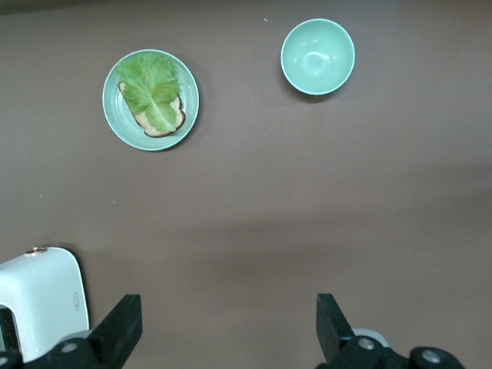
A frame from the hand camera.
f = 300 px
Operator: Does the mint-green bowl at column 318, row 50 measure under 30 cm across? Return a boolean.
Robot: true
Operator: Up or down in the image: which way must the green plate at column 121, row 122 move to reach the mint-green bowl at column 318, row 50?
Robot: up
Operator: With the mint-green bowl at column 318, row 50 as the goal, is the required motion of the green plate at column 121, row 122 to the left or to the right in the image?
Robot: right
